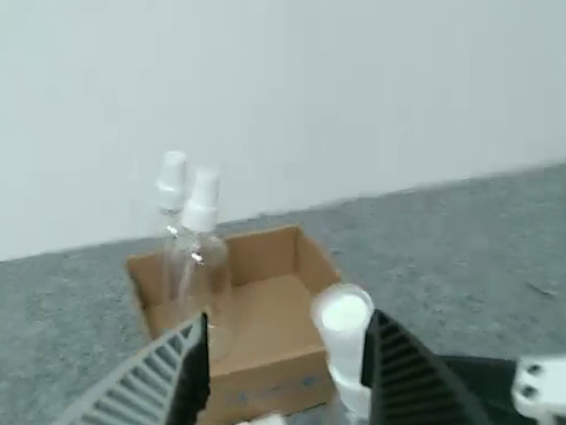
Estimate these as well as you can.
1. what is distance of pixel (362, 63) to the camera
Approximately 22.0 inches.
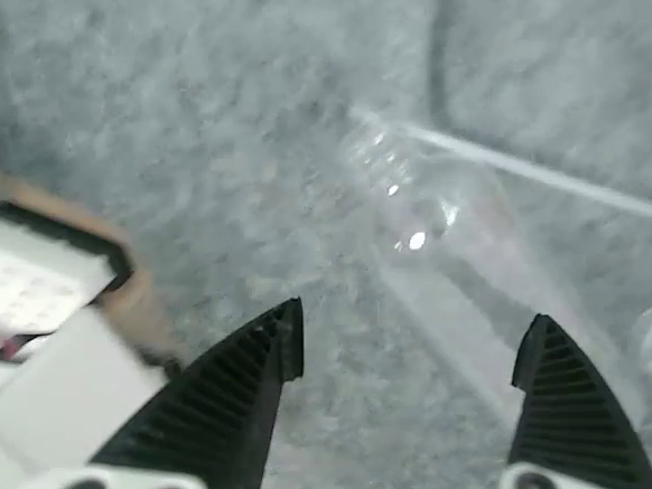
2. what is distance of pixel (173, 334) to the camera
Approximately 7.7 inches.
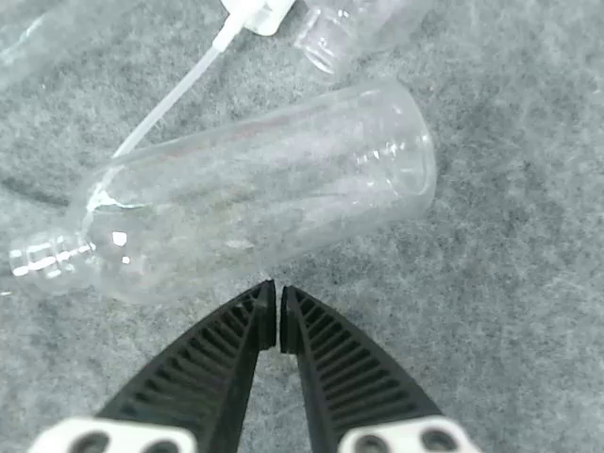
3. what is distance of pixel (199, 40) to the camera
Approximately 5.9 inches.
